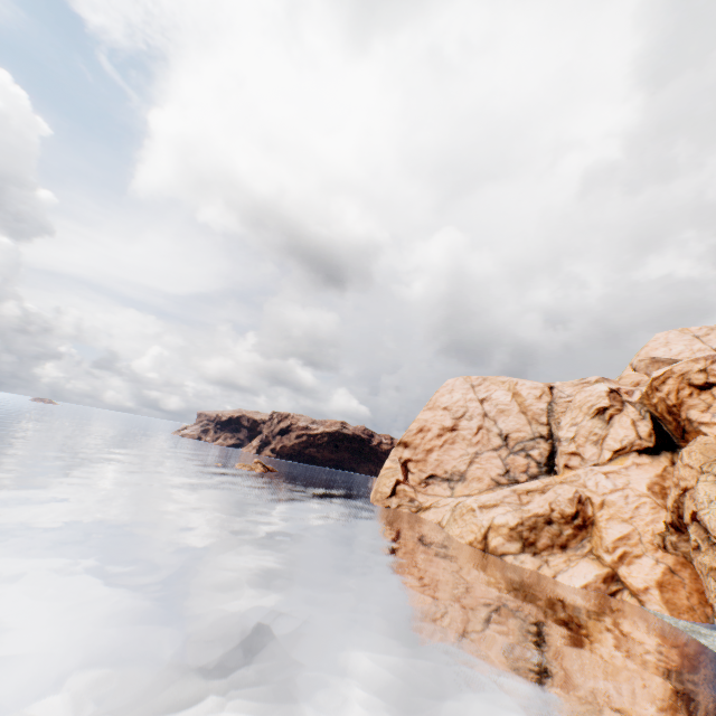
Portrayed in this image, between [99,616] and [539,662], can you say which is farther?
[539,662]

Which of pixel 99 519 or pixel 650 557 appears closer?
pixel 99 519

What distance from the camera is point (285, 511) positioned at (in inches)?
1586

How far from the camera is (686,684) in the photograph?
693 inches

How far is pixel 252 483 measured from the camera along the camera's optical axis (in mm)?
55938

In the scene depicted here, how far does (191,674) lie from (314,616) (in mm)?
6791

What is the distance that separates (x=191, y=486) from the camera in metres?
45.4

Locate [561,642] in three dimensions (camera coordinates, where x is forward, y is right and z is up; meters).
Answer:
(19.75, 11.20, -15.71)

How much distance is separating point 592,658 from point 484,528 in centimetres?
2138

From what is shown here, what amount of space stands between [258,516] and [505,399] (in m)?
51.9

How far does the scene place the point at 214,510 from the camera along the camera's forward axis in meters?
35.0

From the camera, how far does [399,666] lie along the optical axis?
14.9 metres

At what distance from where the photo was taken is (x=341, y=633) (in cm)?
1659

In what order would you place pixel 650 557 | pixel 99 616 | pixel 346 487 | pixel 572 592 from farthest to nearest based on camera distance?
pixel 346 487, pixel 650 557, pixel 572 592, pixel 99 616

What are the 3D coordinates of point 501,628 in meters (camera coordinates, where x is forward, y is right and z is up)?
(20.23, 8.13, -15.27)

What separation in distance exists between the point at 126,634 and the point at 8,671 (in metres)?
3.48

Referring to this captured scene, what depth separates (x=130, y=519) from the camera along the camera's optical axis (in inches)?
1087

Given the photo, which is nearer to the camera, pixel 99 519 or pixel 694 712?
pixel 694 712

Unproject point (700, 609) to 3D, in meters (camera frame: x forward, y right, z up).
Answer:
(28.27, 27.07, -19.83)

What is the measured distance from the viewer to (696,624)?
2680 centimetres

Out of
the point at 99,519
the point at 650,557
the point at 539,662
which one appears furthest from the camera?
the point at 650,557

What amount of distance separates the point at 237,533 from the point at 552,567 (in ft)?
95.3

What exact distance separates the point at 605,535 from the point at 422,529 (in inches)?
748
